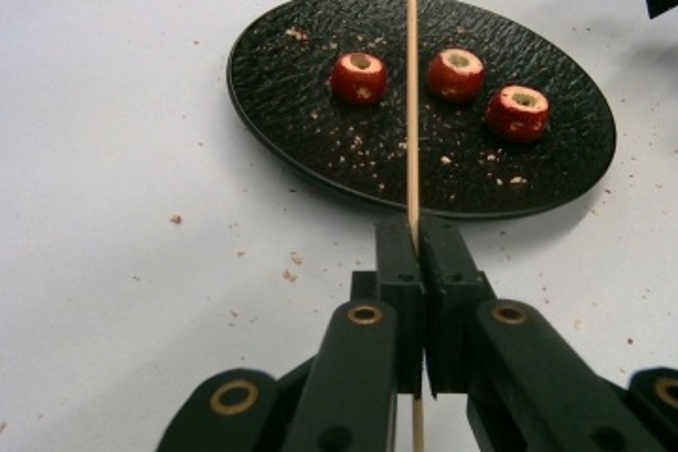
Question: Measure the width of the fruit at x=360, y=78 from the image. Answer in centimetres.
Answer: Roughly 2.9 centimetres

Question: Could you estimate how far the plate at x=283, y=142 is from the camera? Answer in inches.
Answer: Roughly 6.9 inches

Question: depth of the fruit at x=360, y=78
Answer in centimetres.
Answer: Roughly 20.9 centimetres

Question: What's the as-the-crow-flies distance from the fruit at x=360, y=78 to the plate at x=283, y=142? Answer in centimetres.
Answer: Roughly 6.1 centimetres

